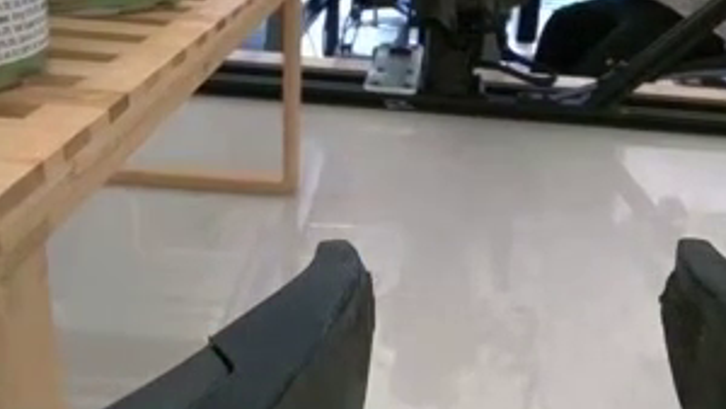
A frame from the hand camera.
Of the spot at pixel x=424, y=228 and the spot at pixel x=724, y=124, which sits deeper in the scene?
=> spot at pixel x=724, y=124
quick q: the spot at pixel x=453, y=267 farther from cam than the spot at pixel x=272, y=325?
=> Yes
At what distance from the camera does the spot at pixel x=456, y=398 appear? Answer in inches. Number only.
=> 13.4
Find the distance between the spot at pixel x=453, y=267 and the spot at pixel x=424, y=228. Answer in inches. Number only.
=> 1.7
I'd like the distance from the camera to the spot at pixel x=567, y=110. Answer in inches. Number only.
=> 25.5
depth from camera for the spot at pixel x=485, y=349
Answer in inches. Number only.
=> 14.6
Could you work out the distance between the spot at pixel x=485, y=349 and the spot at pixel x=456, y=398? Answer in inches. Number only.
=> 1.5
